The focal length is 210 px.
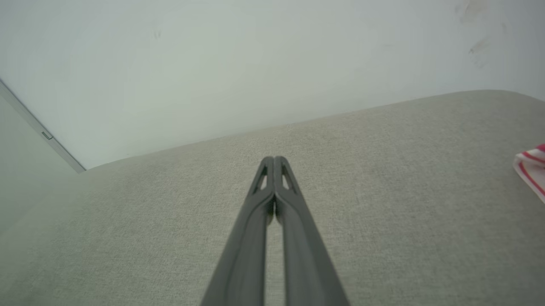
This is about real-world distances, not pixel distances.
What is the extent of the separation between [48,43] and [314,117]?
2.690ft

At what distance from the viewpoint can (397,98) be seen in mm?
551

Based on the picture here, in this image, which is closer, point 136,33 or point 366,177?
point 366,177

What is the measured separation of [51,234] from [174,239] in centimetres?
28.7

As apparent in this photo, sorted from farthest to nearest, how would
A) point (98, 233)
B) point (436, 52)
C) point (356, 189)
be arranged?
point (436, 52), point (98, 233), point (356, 189)

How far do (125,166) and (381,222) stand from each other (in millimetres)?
564

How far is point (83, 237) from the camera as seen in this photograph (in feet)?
1.015

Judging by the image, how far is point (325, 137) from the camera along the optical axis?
353 millimetres

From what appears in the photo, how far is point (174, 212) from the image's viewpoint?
0.964 feet

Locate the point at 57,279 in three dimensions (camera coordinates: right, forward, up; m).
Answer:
(-0.284, 0.258, -0.171)

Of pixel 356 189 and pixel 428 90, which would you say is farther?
pixel 428 90

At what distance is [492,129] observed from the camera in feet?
0.853

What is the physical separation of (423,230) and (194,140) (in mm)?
674

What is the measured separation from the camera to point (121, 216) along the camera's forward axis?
32.3cm

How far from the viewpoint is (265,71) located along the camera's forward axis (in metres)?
0.555

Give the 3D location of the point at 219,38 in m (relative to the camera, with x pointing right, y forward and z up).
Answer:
(-0.130, 0.524, 0.283)

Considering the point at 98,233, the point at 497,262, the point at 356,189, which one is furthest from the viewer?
the point at 98,233

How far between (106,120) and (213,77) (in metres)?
0.449

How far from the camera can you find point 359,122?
1.197 ft

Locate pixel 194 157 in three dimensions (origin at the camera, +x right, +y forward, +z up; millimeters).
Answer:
(-157, 428, -13)

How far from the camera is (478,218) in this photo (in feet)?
0.579

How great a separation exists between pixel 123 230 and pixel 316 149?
0.308 meters

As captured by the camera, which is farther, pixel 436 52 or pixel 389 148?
pixel 436 52
